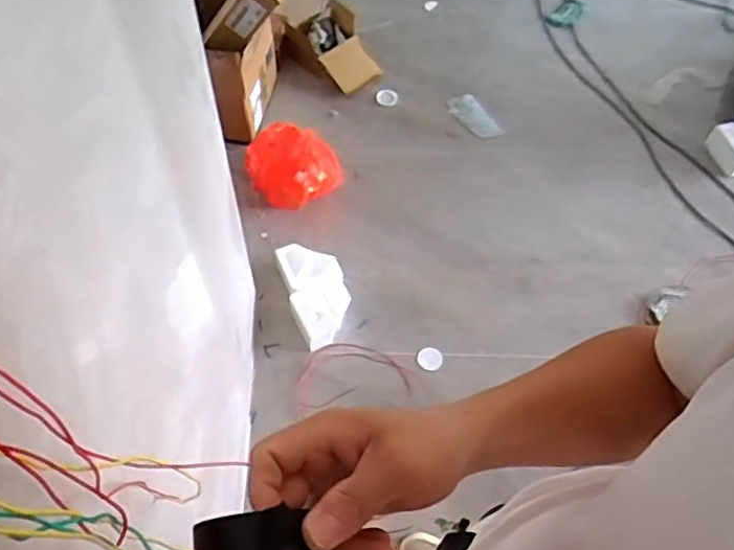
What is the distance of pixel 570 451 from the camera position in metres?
0.462

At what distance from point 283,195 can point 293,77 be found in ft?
1.734

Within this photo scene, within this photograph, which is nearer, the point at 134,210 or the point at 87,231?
the point at 87,231

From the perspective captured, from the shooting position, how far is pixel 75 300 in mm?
531

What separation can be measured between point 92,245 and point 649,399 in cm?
47.9

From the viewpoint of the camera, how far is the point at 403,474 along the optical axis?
35.1cm

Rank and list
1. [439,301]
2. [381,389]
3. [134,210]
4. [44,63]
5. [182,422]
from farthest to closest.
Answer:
[439,301] → [381,389] → [182,422] → [134,210] → [44,63]

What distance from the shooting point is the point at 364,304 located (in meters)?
1.750

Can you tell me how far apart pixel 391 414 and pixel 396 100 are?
188.0 centimetres

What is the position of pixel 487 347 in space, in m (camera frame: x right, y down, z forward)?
(0.330, 0.203, 1.770)

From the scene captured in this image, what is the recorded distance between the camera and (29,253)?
0.434m

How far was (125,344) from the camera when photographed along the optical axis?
659mm

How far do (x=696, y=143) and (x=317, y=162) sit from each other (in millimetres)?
1428

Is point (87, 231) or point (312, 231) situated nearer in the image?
point (87, 231)

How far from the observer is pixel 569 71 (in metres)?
2.326

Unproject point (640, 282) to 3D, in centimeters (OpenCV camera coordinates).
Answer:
(77.8, 2.4, 187.3)

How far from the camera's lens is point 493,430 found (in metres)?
0.412

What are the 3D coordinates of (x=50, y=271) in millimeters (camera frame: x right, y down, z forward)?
(-248, -3, 474)

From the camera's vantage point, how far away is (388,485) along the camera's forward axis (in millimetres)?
349

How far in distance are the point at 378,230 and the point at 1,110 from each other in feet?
4.976

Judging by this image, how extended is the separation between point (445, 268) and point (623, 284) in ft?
1.660

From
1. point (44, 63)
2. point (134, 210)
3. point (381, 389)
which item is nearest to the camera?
point (44, 63)

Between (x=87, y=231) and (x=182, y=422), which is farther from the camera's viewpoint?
(x=182, y=422)
